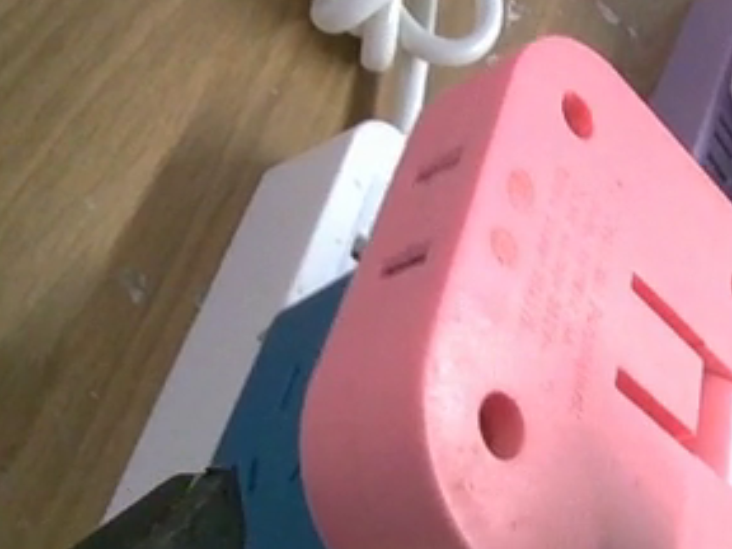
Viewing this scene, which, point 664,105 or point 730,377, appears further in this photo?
point 664,105

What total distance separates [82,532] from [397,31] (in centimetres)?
12.6

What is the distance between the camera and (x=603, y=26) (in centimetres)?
34.1

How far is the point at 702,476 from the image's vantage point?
0.346 ft

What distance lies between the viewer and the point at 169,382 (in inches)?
7.61

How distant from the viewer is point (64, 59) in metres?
0.198

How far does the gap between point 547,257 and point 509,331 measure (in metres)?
0.011

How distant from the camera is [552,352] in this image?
94 millimetres

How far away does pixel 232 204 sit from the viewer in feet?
0.706

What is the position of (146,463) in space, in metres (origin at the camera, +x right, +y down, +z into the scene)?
(-0.036, 0.031, 0.180)

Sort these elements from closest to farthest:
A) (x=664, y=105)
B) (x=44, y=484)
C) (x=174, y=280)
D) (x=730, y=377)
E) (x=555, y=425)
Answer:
(x=555, y=425) → (x=730, y=377) → (x=44, y=484) → (x=174, y=280) → (x=664, y=105)

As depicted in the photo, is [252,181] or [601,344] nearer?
[601,344]

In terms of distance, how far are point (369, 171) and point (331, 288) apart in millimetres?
43

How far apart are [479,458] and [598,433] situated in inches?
0.68

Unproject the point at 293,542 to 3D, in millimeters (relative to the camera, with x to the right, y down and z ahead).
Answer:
(-8, 32, 127)

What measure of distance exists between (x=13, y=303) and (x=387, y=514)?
0.114 meters

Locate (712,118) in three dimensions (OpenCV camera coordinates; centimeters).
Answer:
(11.3, -5.1, 31.0)

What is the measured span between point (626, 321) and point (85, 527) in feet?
0.362

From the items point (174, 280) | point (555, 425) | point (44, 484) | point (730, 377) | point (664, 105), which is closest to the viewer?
point (555, 425)

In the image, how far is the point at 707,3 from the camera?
38.5 cm

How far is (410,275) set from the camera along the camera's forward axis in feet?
0.306

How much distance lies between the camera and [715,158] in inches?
11.91

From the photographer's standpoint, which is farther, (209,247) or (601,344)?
(209,247)
